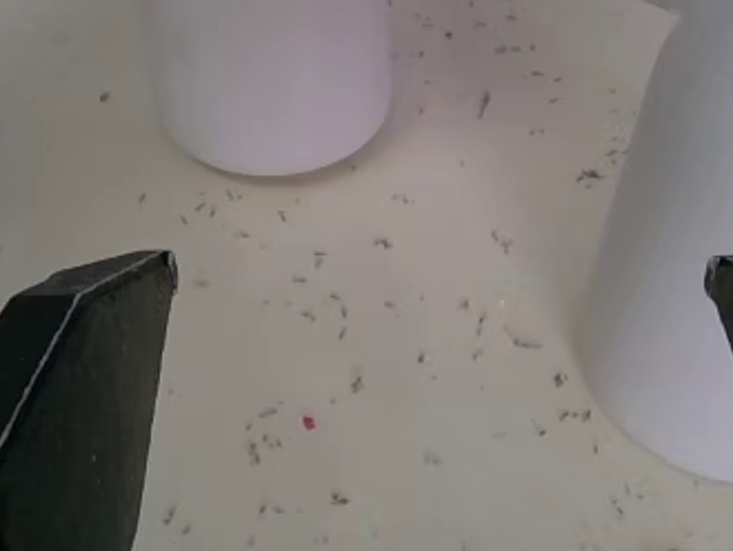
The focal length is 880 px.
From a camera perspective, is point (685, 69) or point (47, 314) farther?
point (685, 69)

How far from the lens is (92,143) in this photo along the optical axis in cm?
30.0

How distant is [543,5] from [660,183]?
20.2 cm

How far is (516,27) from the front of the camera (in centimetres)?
35.8

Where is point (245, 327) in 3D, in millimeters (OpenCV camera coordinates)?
(-35, 15, 254)

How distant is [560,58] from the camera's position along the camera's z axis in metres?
0.345

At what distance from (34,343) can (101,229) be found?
0.693 ft

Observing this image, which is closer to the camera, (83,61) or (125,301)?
(125,301)

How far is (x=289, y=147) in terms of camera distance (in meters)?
0.280

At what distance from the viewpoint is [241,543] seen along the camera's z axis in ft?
0.701

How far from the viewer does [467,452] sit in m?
0.231

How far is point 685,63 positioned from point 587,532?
0.114 metres

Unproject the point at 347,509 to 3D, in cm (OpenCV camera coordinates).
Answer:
(-0.5, 5.7, 22.0)

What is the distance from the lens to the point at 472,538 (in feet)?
0.711

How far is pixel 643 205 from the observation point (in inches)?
7.91

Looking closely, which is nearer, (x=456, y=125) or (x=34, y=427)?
(x=34, y=427)

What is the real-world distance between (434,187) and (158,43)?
0.330 feet

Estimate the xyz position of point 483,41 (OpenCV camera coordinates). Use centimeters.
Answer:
(4.7, -9.6, 35.0)

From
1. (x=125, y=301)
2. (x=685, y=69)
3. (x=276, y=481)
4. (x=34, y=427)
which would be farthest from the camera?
(x=276, y=481)

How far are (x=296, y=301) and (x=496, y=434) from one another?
6.9cm

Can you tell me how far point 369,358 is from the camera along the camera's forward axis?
249 millimetres

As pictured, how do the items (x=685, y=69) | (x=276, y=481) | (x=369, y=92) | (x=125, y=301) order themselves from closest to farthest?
(x=125, y=301), (x=685, y=69), (x=276, y=481), (x=369, y=92)

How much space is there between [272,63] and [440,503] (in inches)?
5.23
